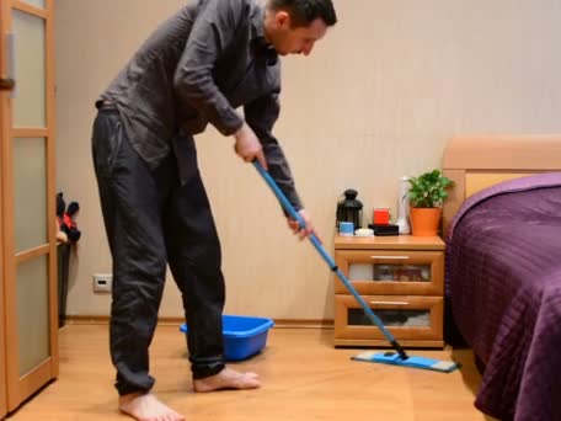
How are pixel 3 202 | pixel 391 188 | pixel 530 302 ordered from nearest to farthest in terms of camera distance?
pixel 530 302, pixel 3 202, pixel 391 188

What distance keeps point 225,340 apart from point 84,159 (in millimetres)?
1227

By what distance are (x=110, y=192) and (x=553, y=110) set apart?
2.11 m

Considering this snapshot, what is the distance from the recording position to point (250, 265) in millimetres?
3685

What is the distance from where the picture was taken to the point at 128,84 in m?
2.36

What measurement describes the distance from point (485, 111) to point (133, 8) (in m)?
1.64

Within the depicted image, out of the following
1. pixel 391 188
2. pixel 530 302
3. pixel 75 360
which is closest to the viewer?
pixel 530 302

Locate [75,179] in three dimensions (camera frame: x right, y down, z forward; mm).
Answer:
(-945, -145, 3721)

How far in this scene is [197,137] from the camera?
369 cm

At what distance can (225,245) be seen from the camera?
3694mm

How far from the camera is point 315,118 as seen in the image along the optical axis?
3.62 metres

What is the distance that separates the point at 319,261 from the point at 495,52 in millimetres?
1203

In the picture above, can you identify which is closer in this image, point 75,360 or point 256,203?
point 75,360

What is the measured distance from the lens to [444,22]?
355 centimetres

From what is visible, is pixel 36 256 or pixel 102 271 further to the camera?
pixel 102 271

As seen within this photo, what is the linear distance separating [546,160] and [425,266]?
73 cm

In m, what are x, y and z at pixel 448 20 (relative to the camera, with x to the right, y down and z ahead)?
(0.74, -0.83, 3.54)

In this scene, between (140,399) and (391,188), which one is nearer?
(140,399)

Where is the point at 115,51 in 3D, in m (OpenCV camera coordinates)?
(-0.75, -0.72, 3.66)

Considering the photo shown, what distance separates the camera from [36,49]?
260 cm

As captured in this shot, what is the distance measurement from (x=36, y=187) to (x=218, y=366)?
824 millimetres

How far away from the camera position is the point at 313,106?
143 inches

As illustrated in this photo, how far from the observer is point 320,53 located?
3595mm
